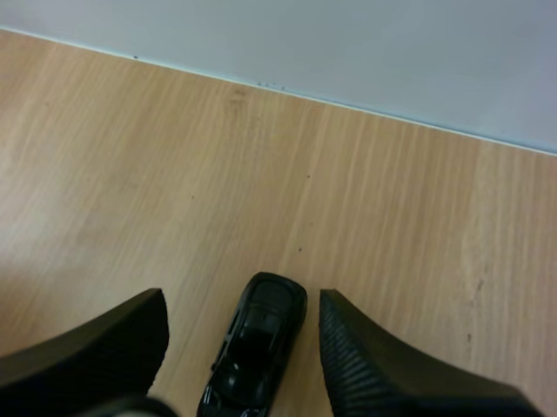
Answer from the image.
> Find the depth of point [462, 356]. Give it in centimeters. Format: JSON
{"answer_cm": 14.1}
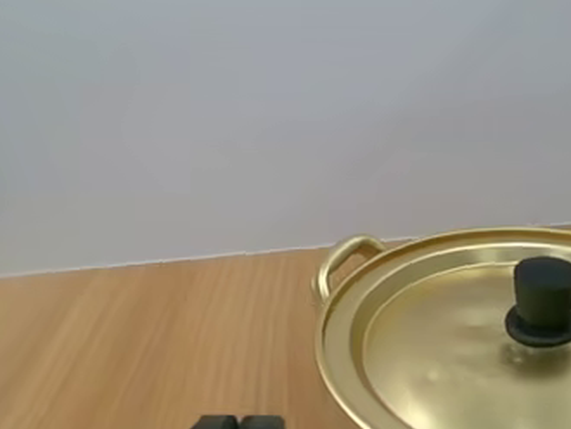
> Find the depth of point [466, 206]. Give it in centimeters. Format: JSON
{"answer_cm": 48.4}
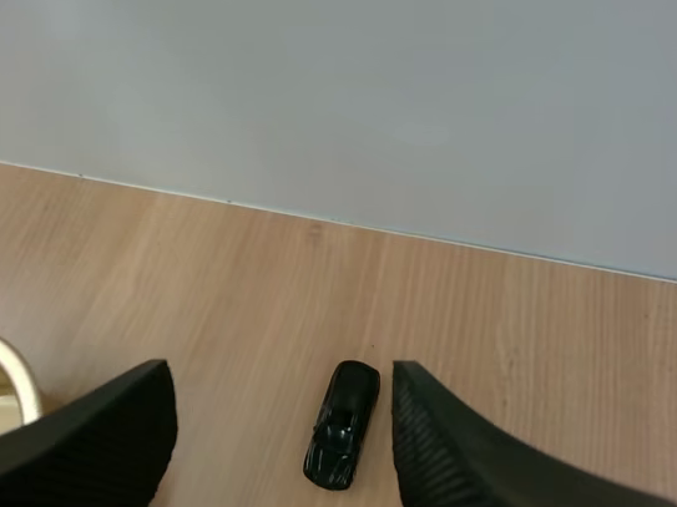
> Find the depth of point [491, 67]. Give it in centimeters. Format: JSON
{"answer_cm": 19.7}
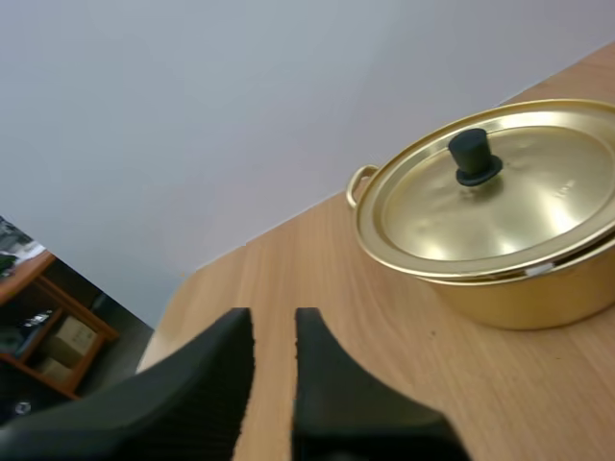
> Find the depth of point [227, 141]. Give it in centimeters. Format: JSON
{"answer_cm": 45.8}
